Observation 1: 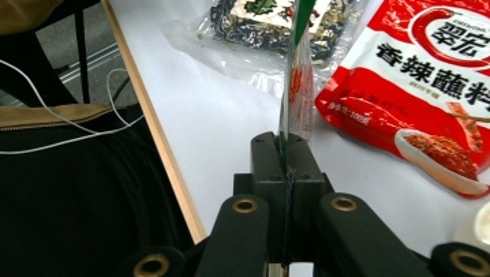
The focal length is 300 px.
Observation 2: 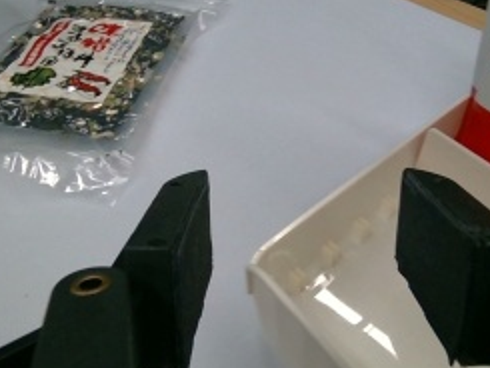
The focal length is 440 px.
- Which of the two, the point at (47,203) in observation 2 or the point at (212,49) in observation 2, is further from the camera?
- The point at (212,49) in observation 2
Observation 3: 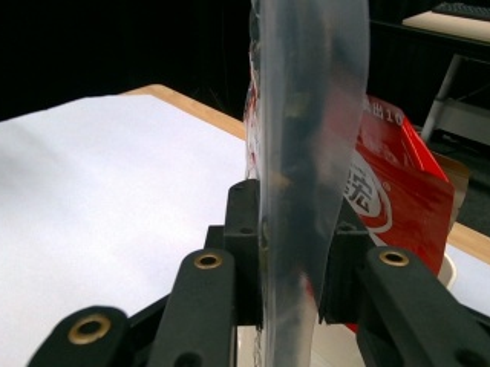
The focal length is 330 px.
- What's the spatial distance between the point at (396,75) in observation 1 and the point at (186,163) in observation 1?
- 20.8 cm
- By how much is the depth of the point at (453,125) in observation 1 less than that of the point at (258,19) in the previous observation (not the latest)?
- 20.2 cm
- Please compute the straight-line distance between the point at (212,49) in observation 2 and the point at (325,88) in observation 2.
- 11.7 cm
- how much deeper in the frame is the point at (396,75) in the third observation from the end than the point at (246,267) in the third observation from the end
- 20.8 cm
